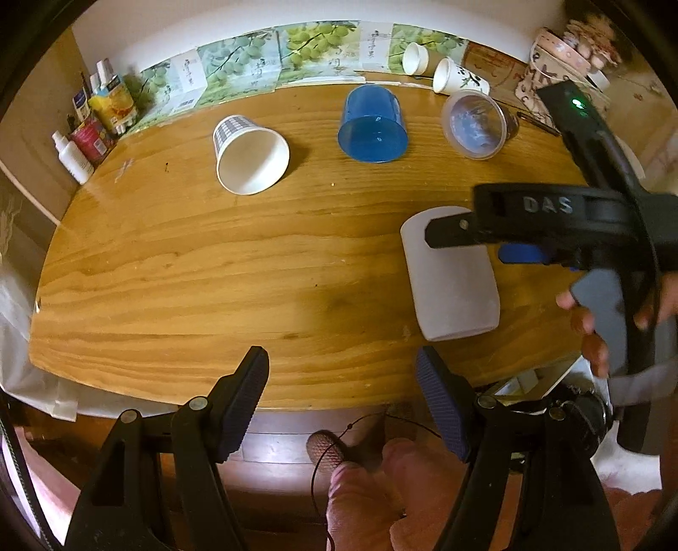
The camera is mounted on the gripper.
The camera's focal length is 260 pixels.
From the viewpoint of this photo, the surface at (538, 162) is 28.9 centimeters away.
From the viewpoint of this photo, the surface at (554, 270) is 22.0 centimeters away.
From the viewpoint of this photo, the surface at (562, 316) is 20.1 centimeters away.
From the viewpoint of this photo, the surface at (182, 387) is 17.8 centimeters away.
From the viewpoint of this photo, the surface at (463, 106) is 25.5 centimeters away.
From the viewpoint of this photo, the surface at (193, 283) is 21.2 centimeters away.
